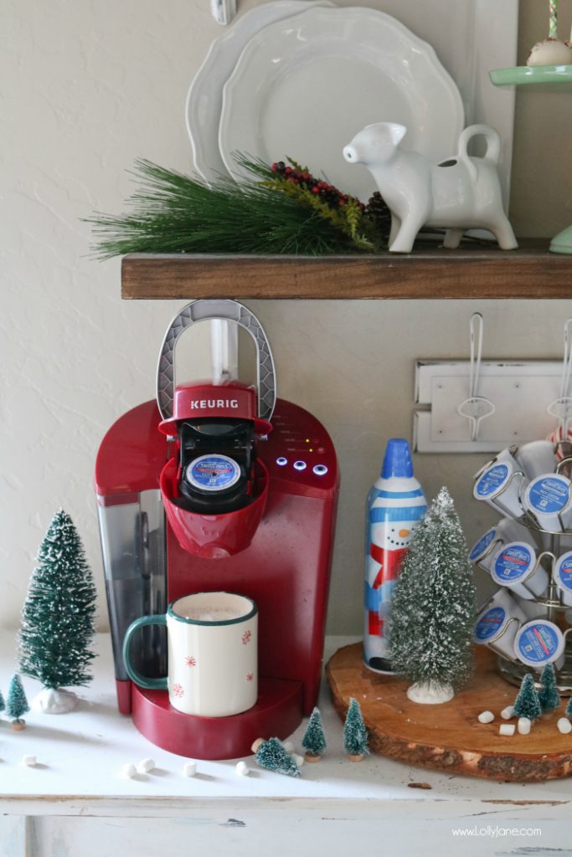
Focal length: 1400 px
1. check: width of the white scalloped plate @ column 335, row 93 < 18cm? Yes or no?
no
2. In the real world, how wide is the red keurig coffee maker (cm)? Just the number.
23
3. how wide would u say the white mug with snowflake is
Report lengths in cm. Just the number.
13
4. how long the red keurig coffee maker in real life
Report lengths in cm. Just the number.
45
